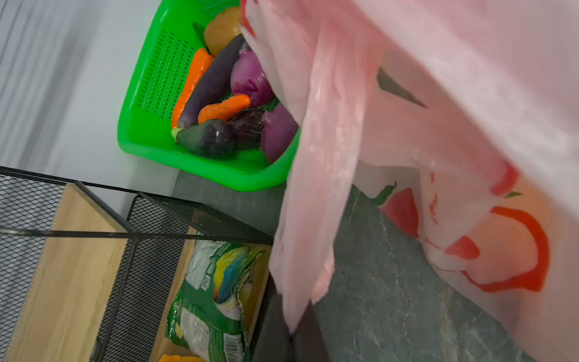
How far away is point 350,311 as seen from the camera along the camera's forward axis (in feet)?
0.82

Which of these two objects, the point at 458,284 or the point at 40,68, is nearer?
the point at 458,284

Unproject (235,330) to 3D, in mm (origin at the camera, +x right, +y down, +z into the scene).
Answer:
(-46, 118, 243)

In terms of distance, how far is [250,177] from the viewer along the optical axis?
21.9 centimetres

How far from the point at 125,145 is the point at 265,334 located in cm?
39.3

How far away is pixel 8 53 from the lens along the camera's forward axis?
1.031 feet

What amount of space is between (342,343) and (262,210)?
153 millimetres

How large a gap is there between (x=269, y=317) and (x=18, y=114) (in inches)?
17.23

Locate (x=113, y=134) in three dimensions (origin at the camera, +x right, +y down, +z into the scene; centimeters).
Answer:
(-27.8, -7.0, 41.8)

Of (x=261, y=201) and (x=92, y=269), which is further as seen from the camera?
(x=261, y=201)

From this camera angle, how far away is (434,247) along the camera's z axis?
0.681 feet

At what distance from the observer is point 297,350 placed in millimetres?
70

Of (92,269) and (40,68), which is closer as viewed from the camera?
(92,269)

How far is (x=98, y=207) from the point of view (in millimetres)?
221

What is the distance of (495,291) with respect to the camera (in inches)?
7.55

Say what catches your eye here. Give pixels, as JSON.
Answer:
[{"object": "black wire rack", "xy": [32, 230]}]

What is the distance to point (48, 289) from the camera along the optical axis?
0.24 m

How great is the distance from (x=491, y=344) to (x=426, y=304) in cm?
4.1
